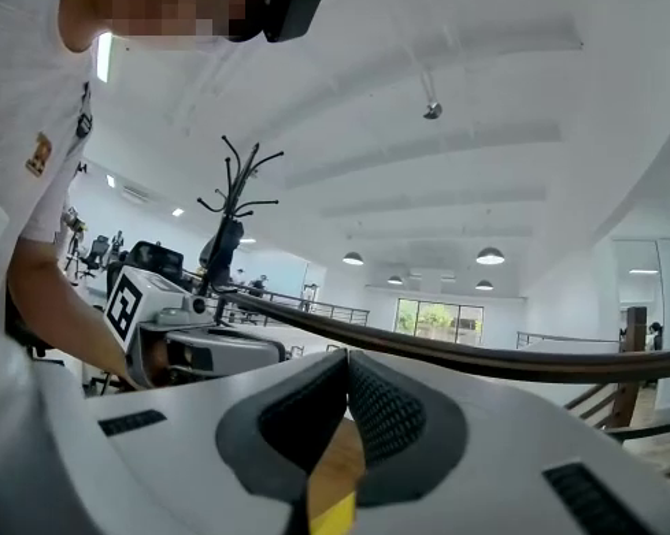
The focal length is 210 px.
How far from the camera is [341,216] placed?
238.85 inches

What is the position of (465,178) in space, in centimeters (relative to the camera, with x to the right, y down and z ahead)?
(258.6, -174.5, 344.3)

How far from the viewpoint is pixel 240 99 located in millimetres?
2609

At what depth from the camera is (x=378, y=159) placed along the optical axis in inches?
144.51

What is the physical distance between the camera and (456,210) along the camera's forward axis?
431.9 centimetres

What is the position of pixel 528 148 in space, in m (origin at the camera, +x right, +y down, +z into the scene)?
(3.174, -1.910, 2.270)

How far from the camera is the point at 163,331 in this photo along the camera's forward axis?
0.489 feet

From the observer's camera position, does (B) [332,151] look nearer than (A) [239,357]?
No

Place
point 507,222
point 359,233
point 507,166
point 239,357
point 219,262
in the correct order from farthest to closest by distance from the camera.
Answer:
point 359,233 > point 507,222 > point 507,166 > point 219,262 > point 239,357

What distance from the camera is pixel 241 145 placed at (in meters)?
3.769

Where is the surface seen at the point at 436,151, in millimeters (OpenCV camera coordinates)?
(1805, -2067, 3109)

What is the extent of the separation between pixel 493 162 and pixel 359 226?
412.7 cm

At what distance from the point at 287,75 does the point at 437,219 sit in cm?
458.0

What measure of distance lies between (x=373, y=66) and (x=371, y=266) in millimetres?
6235

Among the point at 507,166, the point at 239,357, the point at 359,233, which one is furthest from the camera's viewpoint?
the point at 359,233

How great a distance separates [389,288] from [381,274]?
1.920 feet

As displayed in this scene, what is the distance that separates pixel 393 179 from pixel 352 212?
71.02 inches

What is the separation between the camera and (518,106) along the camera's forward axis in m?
1.742

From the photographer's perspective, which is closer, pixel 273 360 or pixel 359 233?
pixel 273 360

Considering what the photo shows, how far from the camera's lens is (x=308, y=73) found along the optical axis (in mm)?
2150

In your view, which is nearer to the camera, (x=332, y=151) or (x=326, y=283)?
(x=332, y=151)

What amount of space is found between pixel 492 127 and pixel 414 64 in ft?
5.217

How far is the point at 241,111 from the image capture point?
9.405 feet
